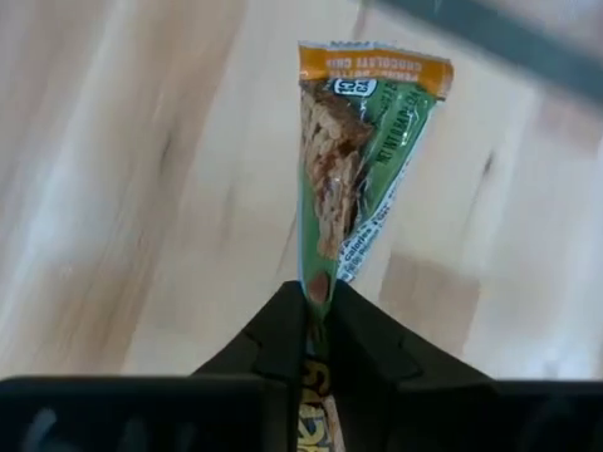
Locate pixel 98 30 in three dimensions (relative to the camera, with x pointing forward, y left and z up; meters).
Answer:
(0.139, 0.072, 0.069)

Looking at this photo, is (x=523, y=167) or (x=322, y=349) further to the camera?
(x=523, y=167)

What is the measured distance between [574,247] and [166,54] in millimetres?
196

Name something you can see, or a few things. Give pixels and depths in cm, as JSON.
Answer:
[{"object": "granola bar", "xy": [362, 160], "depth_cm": 10.0}]

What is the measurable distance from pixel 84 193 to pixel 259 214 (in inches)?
2.43

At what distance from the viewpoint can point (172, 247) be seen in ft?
0.47

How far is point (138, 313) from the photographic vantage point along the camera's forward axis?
0.461ft

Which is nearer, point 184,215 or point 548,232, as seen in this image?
point 184,215

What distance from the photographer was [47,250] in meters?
0.13

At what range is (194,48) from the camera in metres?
0.15

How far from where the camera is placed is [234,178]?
0.496ft

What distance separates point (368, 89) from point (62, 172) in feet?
0.34

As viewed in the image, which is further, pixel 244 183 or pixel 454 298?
pixel 454 298

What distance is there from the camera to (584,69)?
198 mm

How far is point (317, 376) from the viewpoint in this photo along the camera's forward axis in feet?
0.30

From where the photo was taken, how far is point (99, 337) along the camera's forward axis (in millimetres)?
137

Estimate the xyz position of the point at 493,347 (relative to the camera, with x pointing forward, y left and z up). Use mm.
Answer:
(181, -83, -53)

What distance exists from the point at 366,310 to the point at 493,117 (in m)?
0.14
